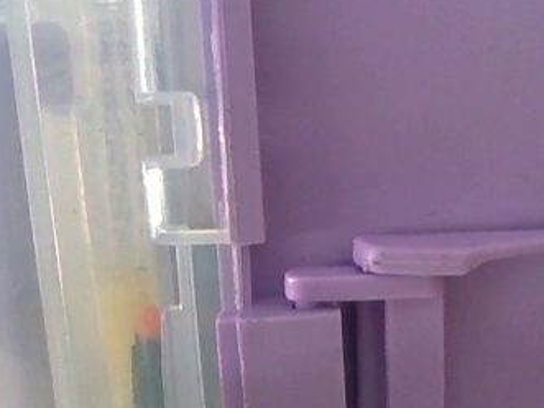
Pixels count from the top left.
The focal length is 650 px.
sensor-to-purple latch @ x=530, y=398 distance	8.4 cm.
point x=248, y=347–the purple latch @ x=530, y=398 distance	3.9 cm.
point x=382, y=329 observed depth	8.3 cm.
